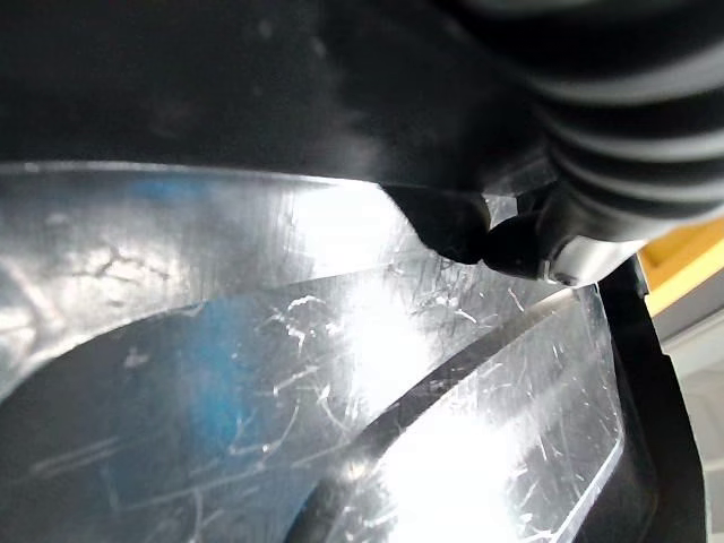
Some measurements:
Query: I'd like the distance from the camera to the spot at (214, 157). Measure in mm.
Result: 62
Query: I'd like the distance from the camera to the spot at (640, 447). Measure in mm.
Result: 172
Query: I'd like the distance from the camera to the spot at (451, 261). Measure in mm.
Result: 96
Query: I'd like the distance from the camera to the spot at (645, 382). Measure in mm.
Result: 182
